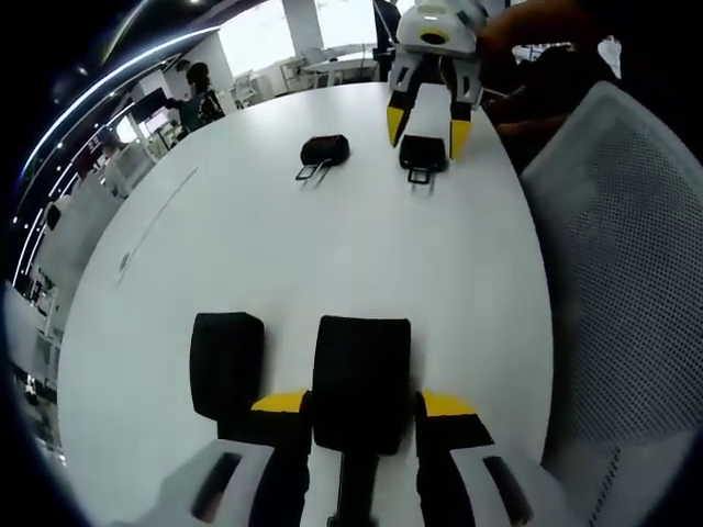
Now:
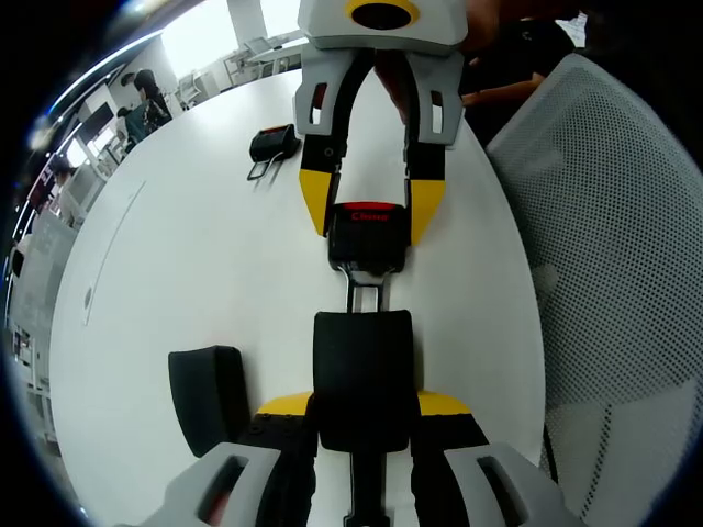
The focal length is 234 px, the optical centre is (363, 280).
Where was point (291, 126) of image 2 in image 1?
[341, 136]
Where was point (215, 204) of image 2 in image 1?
[263, 197]
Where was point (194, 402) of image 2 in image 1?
[210, 361]
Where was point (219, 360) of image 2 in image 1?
[243, 325]
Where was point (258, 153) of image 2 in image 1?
[308, 157]
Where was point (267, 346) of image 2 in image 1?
[290, 325]
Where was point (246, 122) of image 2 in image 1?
[299, 128]
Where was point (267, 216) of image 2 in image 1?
[310, 213]
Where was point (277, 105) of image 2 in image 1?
[330, 116]
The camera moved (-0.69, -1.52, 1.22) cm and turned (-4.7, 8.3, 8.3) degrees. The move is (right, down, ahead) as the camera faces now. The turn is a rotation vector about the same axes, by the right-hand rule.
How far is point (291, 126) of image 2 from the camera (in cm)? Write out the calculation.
Same point in image 1: (341, 136)
Lens distortion: too large to triangulate
Estimated depth ≈ 21.1 cm
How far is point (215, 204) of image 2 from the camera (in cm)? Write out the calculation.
Same point in image 1: (263, 197)
Lens distortion: too large to triangulate
Estimated depth ≈ 20.2 cm
